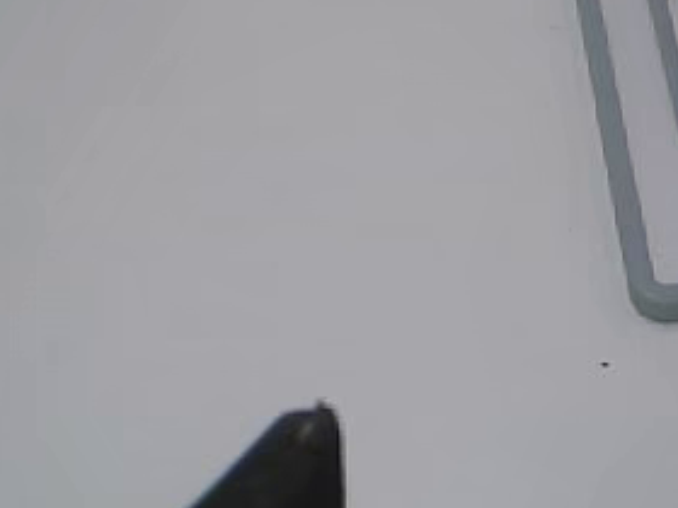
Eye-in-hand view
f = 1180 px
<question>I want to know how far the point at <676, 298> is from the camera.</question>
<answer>roughly 375 millimeters</answer>
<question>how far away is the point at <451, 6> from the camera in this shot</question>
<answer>roughly 481 millimeters</answer>
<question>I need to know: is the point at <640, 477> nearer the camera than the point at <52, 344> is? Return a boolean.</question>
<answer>true</answer>
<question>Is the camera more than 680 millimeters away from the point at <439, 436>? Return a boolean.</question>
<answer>false</answer>
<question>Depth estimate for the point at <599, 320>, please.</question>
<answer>roughly 385 millimeters</answer>
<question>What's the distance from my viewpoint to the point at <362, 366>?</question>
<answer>roughly 389 millimeters</answer>
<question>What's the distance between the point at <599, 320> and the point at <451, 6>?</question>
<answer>roughly 162 millimeters</answer>
